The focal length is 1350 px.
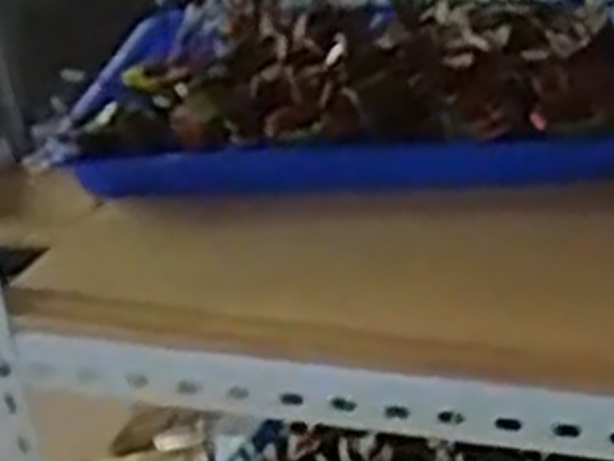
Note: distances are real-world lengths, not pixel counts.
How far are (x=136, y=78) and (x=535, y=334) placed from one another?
35.0 centimetres

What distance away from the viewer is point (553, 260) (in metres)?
0.637

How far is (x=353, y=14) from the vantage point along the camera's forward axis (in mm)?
807

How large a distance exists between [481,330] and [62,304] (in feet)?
0.668

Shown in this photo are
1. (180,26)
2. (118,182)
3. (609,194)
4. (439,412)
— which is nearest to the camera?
(439,412)

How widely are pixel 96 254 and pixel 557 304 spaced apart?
242 mm

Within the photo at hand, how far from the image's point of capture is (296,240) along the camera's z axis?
693mm

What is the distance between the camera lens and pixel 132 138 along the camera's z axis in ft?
2.466

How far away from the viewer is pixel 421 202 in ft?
2.298

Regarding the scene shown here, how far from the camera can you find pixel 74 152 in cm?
73.4

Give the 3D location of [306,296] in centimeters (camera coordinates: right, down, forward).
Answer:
(0.0, 3.2, 65.4)

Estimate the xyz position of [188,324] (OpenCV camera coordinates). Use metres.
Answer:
(-0.055, 0.044, 0.641)

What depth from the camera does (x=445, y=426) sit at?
0.581m

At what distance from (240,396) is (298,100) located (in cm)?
20.0

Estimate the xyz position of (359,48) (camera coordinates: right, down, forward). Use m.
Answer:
(0.031, -0.106, 0.793)

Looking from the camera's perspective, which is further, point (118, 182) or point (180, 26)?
point (180, 26)

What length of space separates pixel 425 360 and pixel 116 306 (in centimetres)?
15.1

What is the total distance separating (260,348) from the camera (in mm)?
613

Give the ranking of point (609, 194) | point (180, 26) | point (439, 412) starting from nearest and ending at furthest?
point (439, 412)
point (609, 194)
point (180, 26)

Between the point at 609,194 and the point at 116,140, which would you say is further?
the point at 116,140

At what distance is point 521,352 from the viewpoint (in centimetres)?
58.3

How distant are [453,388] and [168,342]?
14.1 cm

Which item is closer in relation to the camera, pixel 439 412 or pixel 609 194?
pixel 439 412
